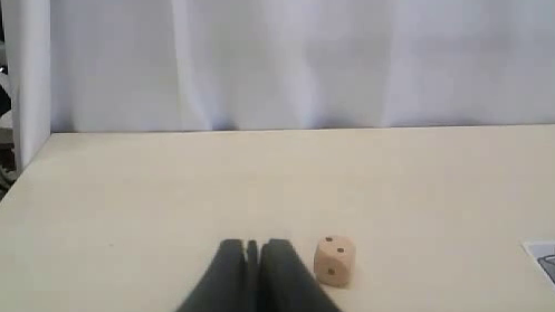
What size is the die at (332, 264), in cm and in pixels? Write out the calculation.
Real size ~ 3.8 cm
Endpoints: (330, 284), (337, 236)
Apparent size = sqrt((337 - 330)**2 + (284 - 236)**2) = 49 px
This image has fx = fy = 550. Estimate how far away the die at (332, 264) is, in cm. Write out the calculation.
Distance = focal length * real size / apparent size = 550 * 3.8 / 49 = 42.7 cm
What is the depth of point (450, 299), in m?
0.42
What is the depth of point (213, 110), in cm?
68.3
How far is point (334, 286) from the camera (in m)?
0.43
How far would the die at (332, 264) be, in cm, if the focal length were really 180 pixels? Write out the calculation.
Distance = focal length * real size / apparent size = 180 * 3.8 / 49 = 14.0 cm
